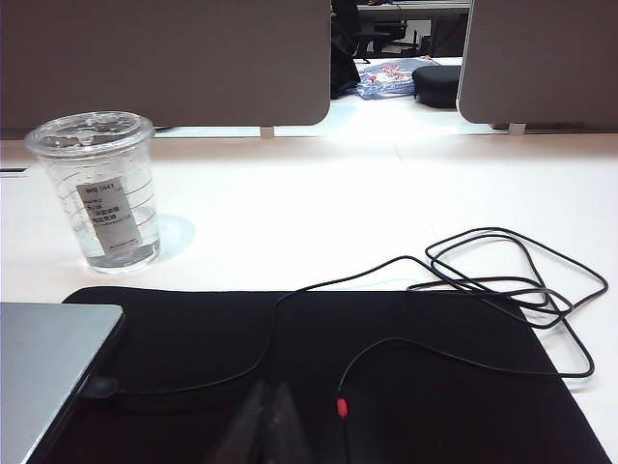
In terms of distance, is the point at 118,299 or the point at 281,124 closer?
the point at 118,299

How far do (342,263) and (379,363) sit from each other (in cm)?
12.8

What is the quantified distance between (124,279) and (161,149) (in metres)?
0.345

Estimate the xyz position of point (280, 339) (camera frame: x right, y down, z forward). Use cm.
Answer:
(-2.4, 7.6, 30.7)

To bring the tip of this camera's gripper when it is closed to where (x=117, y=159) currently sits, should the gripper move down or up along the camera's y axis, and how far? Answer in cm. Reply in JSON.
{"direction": "up", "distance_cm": 9.2}

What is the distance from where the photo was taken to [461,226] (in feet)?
1.492

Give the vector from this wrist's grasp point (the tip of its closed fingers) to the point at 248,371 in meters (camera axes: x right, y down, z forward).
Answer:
(-0.033, 0.053, 0.185)

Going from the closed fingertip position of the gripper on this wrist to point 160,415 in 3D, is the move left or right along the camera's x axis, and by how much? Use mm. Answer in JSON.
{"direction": "left", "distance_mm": 80}

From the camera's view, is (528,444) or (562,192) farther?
(562,192)

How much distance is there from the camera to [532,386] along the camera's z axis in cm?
26.8

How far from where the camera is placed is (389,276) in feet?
1.244

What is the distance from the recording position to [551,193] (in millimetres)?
518

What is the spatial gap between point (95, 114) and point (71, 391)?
235 mm

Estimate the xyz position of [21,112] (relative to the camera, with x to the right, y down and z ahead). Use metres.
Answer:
(-0.456, -0.184, 0.686)

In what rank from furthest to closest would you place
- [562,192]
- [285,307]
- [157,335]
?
[562,192]
[285,307]
[157,335]

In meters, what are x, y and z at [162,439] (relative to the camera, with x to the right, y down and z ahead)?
(-0.083, 0.114, 0.242)

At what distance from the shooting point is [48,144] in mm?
328

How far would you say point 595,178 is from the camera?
556 mm

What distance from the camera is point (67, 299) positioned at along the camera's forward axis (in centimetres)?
35.3

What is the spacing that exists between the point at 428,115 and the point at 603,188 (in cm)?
35.6

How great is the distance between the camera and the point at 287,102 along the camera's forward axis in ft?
2.213

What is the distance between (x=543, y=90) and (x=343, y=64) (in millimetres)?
428

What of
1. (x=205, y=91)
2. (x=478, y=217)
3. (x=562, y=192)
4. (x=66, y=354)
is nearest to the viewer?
(x=66, y=354)

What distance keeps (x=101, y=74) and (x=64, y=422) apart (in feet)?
1.831

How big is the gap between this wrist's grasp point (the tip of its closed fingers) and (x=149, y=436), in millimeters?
186

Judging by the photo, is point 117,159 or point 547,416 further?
point 117,159

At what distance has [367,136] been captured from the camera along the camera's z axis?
713 millimetres
